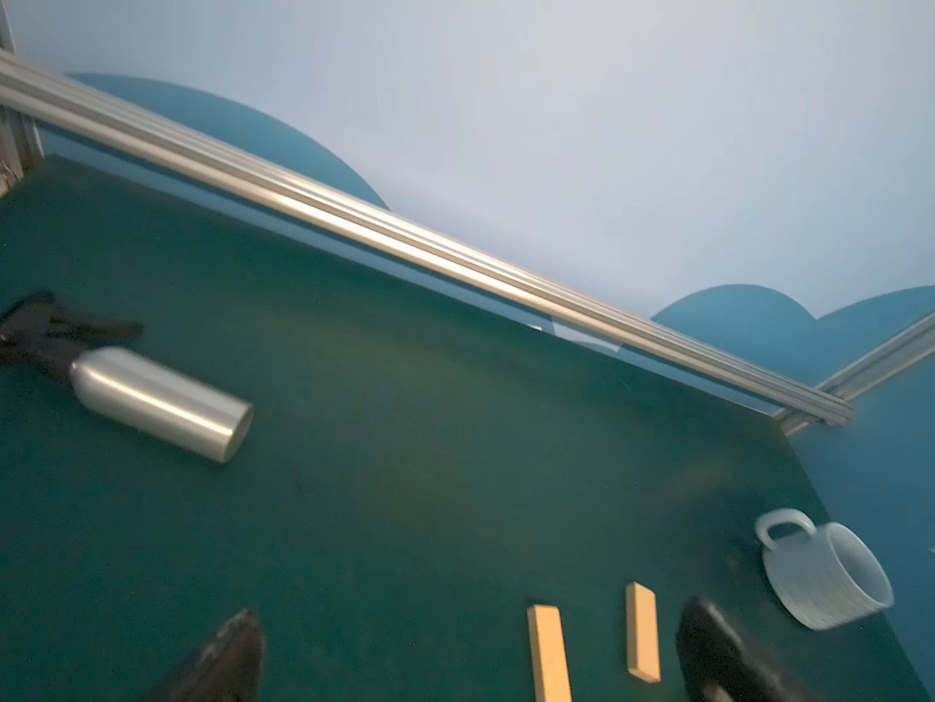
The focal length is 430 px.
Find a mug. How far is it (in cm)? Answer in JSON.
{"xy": [825, 572], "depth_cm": 48.8}
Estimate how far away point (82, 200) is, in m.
0.418
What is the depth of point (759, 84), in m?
0.452
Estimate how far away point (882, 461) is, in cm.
70.3
